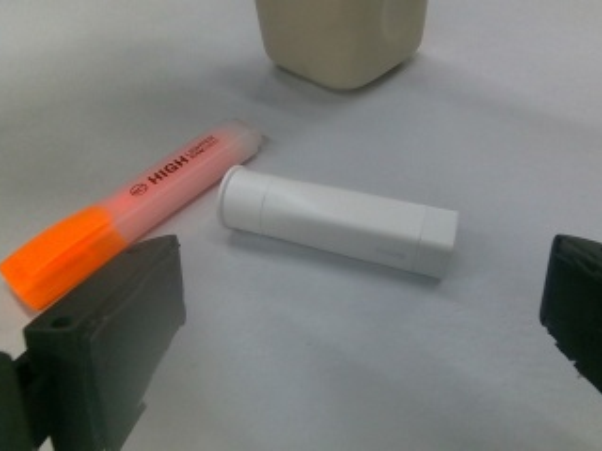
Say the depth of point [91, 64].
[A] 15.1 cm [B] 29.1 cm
B
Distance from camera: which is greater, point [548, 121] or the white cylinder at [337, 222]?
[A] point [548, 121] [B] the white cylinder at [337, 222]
A
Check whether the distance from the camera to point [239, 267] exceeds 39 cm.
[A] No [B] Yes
A
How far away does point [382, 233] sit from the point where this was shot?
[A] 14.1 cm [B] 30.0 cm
A
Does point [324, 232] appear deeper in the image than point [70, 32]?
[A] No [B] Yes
A
